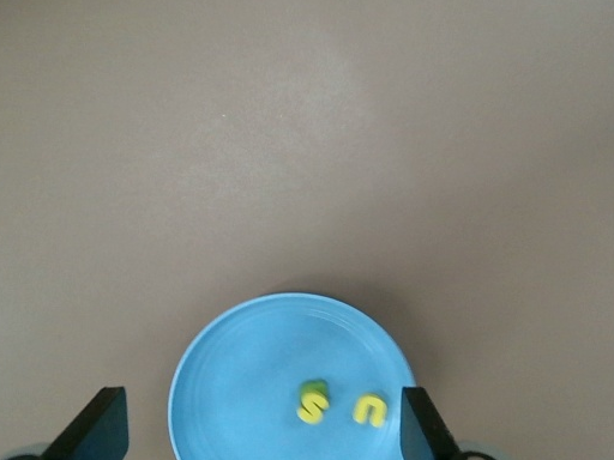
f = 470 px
Question: How do I reposition the tool tip sideways and up or down so it's aimed at the blue plate @ (245, 448), in m? Digits only. Count right and up as positive.
Answer: (-0.032, -0.148)

Question: Find the depth of the blue plate @ (245, 448). I need it in m. Digits only.
Answer: 0.387

